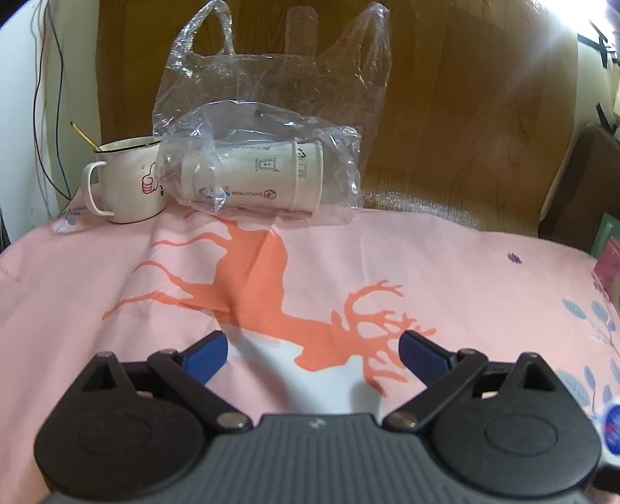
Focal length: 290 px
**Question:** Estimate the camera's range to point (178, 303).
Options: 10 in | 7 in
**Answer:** 7 in

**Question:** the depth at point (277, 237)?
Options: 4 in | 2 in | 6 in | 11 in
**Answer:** 11 in

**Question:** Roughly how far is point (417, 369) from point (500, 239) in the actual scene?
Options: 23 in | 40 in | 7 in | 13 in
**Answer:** 13 in

